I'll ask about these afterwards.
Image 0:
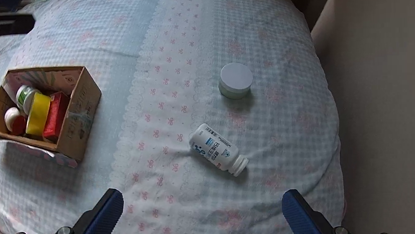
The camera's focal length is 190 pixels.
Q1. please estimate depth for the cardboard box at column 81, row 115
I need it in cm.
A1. I'd estimate 30.7cm.

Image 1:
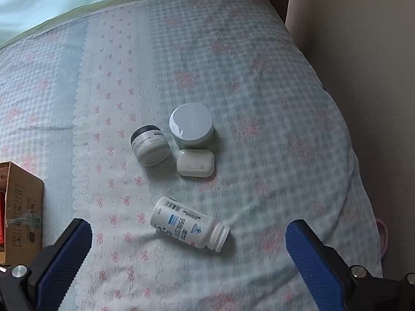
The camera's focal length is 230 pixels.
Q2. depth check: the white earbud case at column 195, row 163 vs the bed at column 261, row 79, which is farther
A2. The bed, I'd say.

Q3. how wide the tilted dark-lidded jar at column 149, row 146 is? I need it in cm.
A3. Just about 5.4cm.

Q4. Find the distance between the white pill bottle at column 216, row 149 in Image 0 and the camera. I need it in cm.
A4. The camera is 31.6cm from the white pill bottle at column 216, row 149 in Image 0.

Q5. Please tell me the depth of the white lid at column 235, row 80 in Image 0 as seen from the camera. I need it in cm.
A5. It's roughly 36.2cm from the lens.

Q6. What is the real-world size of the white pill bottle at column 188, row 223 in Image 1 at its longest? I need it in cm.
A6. Around 10.6cm, longest side.

